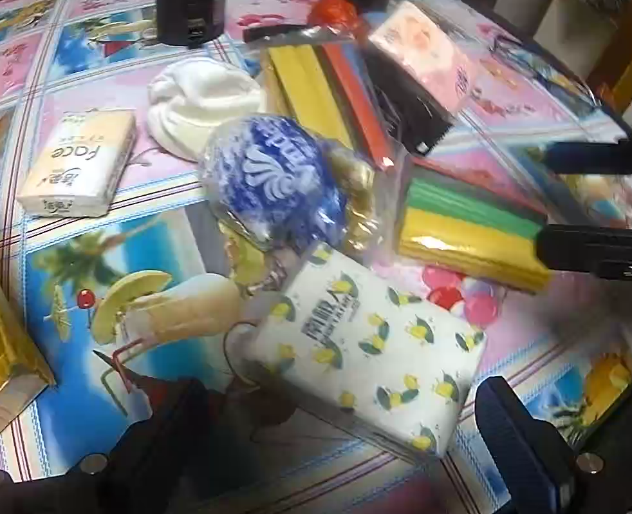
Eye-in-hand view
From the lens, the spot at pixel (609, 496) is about 2.0 in away.
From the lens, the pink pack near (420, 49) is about 9.0 in away.
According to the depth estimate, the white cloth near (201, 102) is 7.0 in from the camera.
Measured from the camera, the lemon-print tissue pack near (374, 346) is 5.0 in away.
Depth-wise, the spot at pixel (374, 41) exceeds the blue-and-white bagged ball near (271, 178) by 2.8 in.
